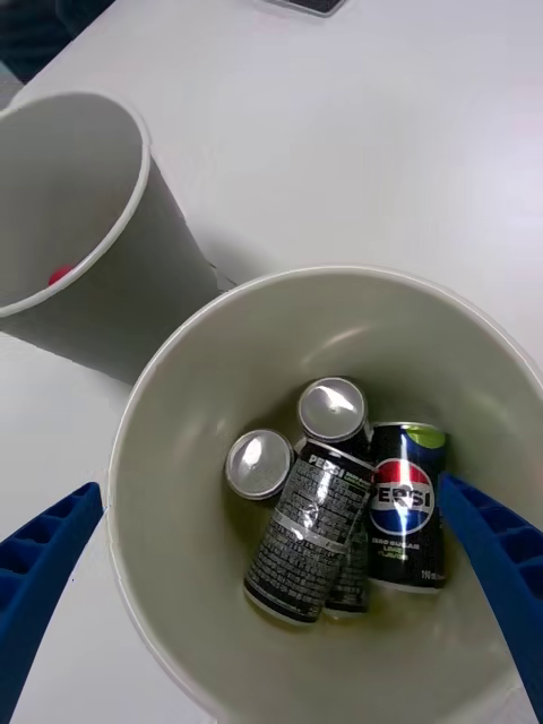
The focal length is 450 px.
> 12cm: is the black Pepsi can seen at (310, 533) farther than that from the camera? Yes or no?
yes
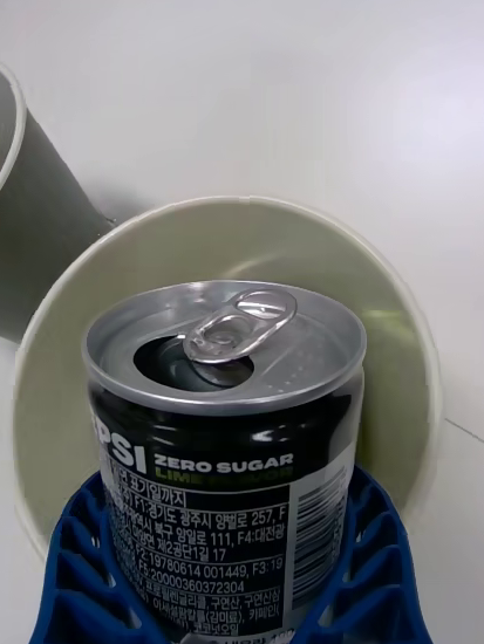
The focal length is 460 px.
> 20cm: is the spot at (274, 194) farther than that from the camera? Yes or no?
yes
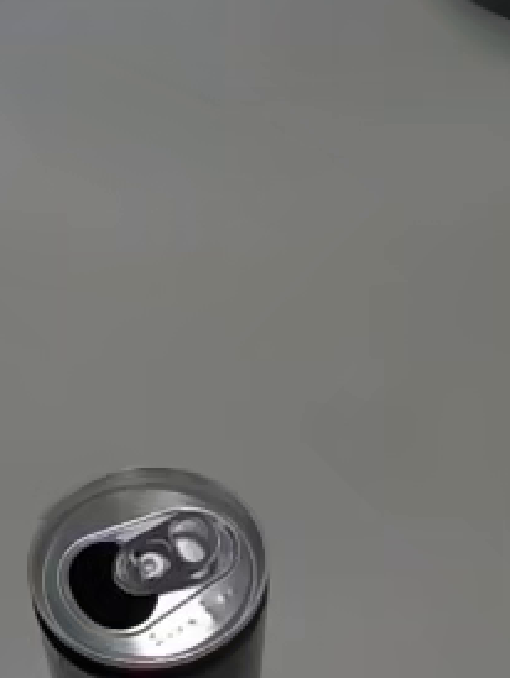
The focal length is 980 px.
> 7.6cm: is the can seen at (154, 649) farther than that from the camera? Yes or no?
yes
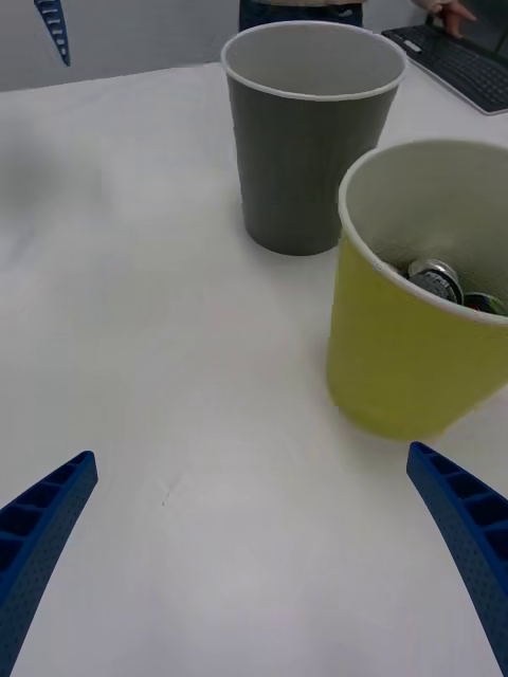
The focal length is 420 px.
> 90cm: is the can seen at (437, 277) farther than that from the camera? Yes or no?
no
